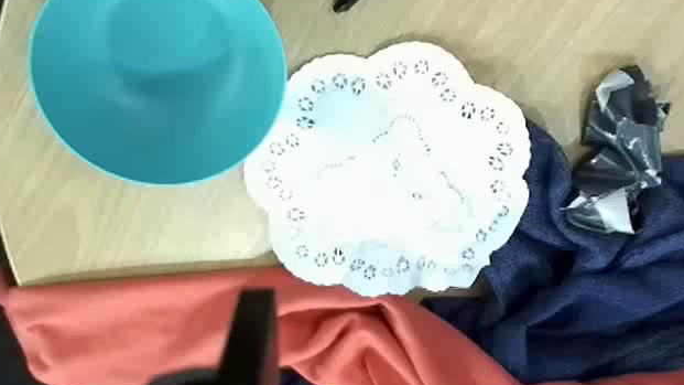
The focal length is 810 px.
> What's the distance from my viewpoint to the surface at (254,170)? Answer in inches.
26.1 in.
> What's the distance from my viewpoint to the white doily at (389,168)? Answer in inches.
26.1 in.
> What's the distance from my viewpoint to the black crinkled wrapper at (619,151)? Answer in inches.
26.1 in.
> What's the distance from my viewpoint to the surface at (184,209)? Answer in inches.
26.7 in.
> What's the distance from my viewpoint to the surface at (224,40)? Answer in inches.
23.8 in.
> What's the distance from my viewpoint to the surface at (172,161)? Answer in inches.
23.4 in.
